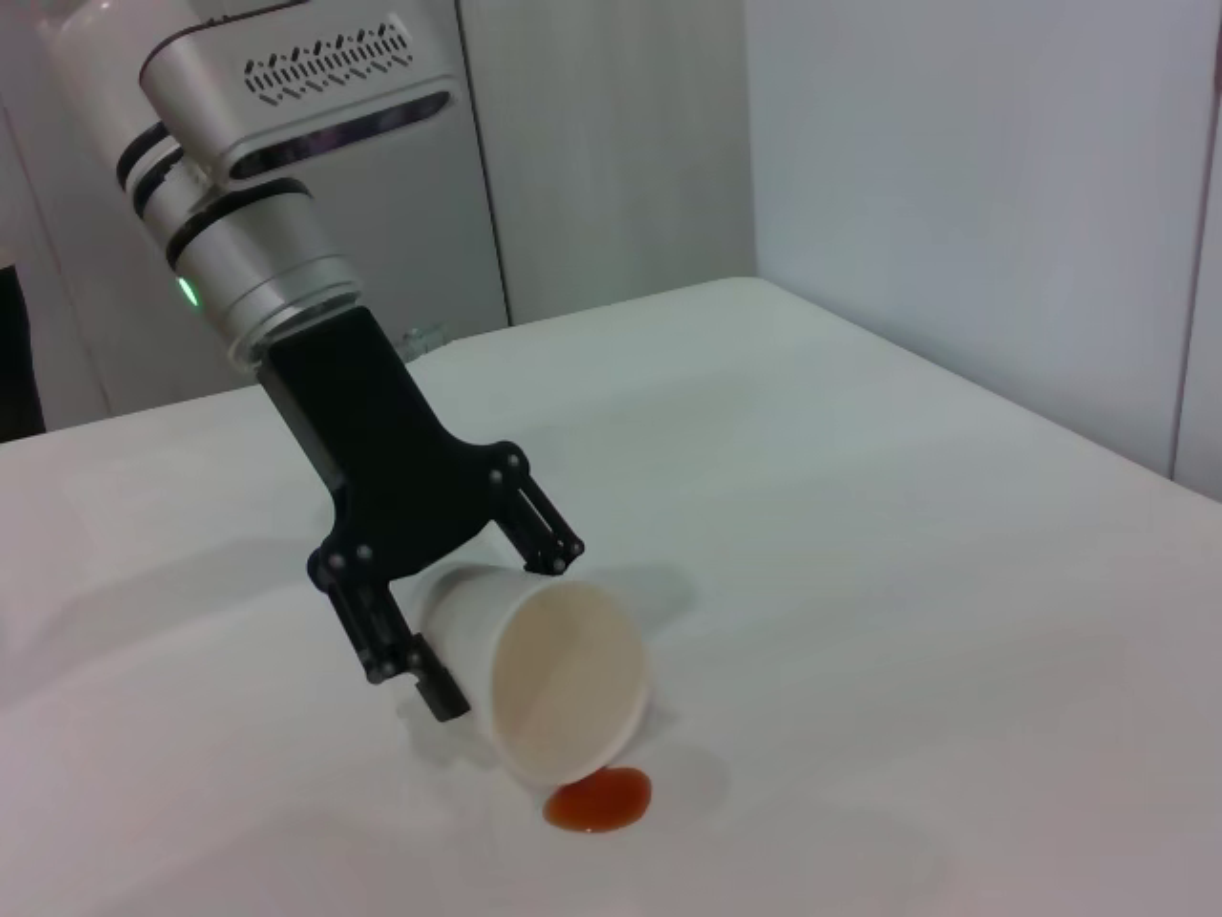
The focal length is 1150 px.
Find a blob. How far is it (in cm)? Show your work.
Pixel: (596, 799)
Edges: (548, 800), (650, 800)
Size in the image = 650 - 548 = 102 px
Real size ≈ 3.7 cm
Depth = focal length × real size / size in the image = 1150 × 3.7 / 102 = 41.7 cm
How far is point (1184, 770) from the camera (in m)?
0.41
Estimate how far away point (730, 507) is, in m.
0.61
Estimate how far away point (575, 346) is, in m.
0.84
